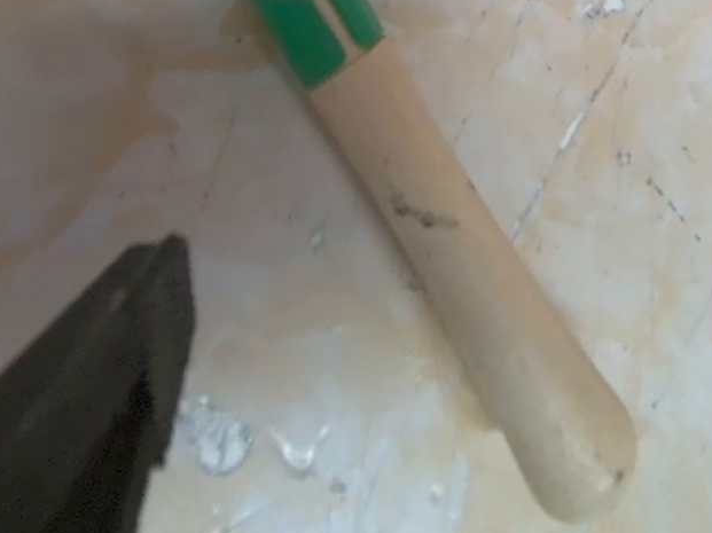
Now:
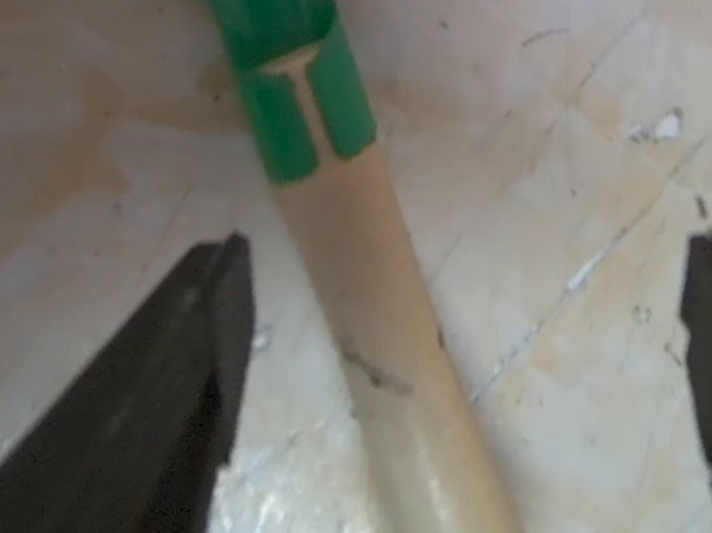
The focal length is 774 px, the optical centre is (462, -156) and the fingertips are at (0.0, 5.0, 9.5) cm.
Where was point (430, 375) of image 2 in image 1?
[472, 214]
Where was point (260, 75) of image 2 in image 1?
out of view
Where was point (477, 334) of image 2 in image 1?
[496, 198]
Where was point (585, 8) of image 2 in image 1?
out of view
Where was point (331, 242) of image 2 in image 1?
[371, 119]
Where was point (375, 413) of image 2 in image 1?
[433, 252]
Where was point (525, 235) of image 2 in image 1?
[518, 110]
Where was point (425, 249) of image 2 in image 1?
[442, 128]
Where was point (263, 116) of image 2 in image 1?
[284, 40]
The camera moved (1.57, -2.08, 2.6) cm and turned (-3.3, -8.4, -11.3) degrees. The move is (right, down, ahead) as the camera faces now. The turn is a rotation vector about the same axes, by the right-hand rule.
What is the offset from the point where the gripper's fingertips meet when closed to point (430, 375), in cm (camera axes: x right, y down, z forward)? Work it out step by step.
Same point in image 1: (472, 214)
Lens distortion: small
Corrected for the turn = (472, 214) rotated by (3.3, 8.4, 11.3) degrees = (517, 169)
Disparity in y = 169 - 375 = -206 px
Pixels from centre = 169 - (-156) = 325 px
Depth = (focal length * move down - pixels from centre * move ahead) / disparity = (774 * (-2.08) - 325 * 2.6) / (-206) = (-1609.92 - 845) / (-206) = -2454.92 / (-206) = 11.9 cm
Right of the camera: about -0.5 cm
Down from the camera: about 7.7 cm
From the fingertips = (right, down, depth) - fingertips = (-0.5, 7.7, 11.9) - (0.0, 5.0, 9.5) = (-0.5, 2.7, 2.4) cm
Is that point where the fingertips would close? no
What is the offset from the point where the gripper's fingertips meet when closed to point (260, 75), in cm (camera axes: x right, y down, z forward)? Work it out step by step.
Same point in image 1: out of view, so can't triangulate
Estimated depth: about 12.2 cm
Right of the camera: about -3.2 cm
Down from the camera: about 3.4 cm
From the fingertips = (right, down, depth) - fingertips = (-3.2, 3.4, 12.2) - (0.0, 5.0, 9.5) = (-3.2, -1.6, 2.7) cm
Is that point where the fingertips would close? no
